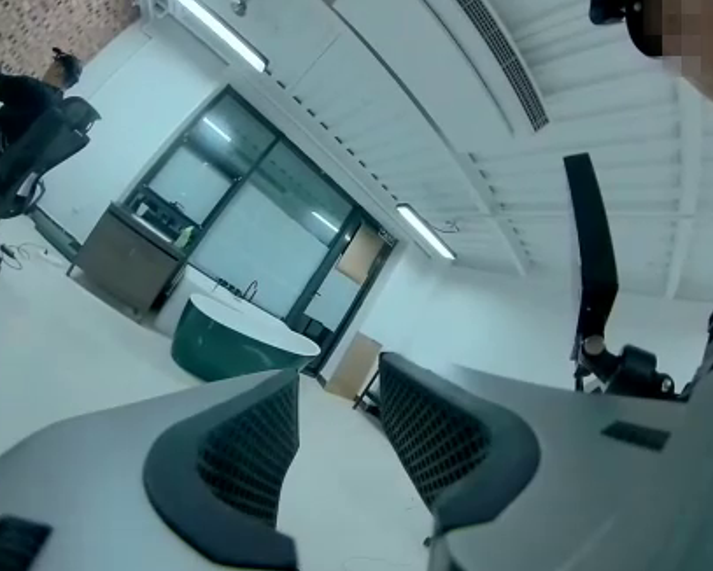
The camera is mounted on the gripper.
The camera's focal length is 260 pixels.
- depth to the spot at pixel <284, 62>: 2.1 metres
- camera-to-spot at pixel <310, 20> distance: 1.5 metres
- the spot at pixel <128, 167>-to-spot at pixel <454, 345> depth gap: 1.7 metres
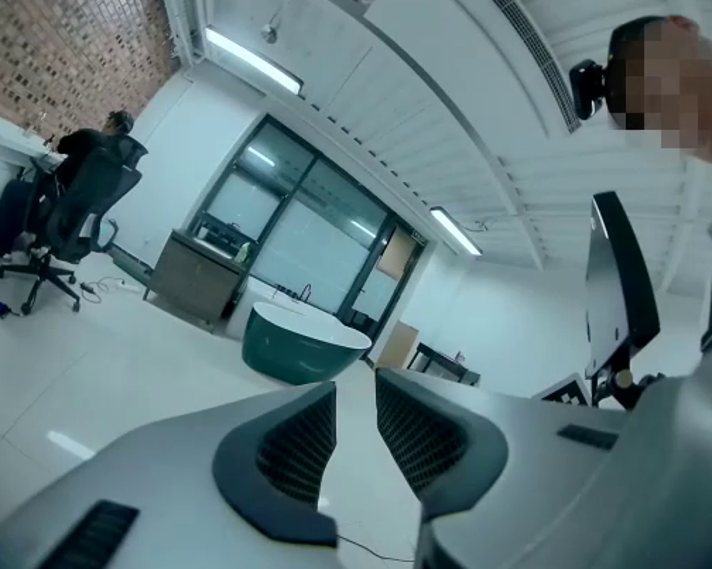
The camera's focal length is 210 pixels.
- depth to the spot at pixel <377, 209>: 3.5 metres
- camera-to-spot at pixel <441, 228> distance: 3.6 metres
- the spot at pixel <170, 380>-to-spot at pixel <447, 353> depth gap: 2.5 metres
